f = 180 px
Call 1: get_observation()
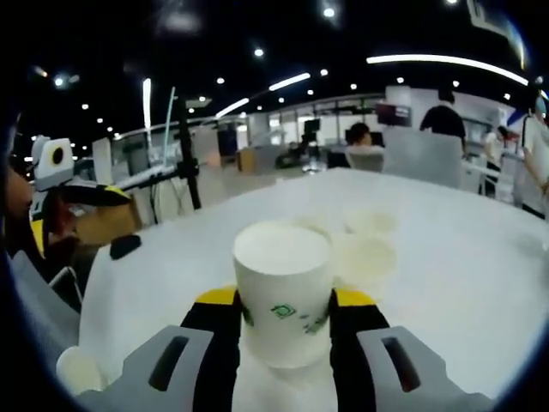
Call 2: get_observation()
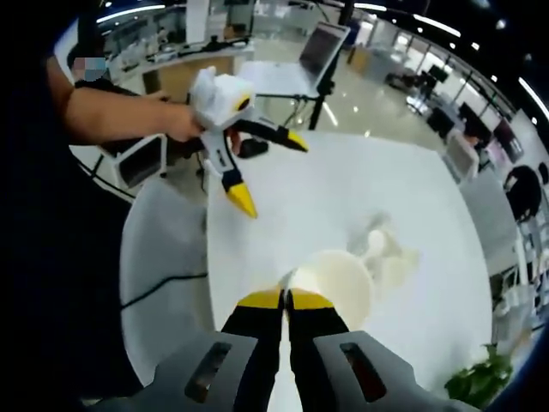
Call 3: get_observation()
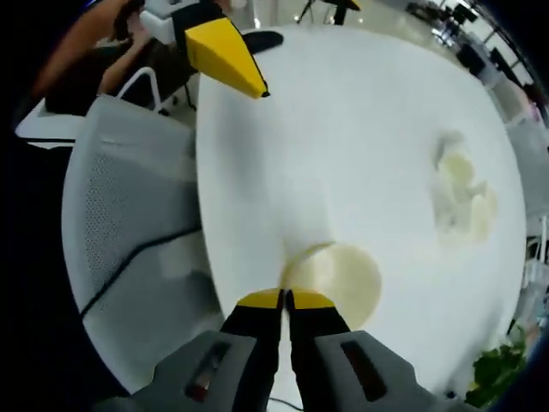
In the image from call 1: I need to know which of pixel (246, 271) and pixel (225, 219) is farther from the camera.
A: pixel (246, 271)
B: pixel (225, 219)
B
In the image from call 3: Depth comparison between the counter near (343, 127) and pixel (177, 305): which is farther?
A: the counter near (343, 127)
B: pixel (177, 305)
A
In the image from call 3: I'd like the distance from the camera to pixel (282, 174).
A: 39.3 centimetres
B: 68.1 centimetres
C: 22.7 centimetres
C
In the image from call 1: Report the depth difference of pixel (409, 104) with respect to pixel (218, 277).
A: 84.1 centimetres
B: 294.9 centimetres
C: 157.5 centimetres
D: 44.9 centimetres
B
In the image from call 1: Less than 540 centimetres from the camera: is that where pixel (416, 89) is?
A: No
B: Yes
B
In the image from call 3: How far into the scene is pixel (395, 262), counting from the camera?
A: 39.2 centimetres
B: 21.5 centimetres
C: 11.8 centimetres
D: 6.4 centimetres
B
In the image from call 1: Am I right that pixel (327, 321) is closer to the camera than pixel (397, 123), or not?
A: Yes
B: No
A
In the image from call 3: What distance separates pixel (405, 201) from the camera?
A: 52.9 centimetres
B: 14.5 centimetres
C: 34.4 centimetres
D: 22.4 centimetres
D
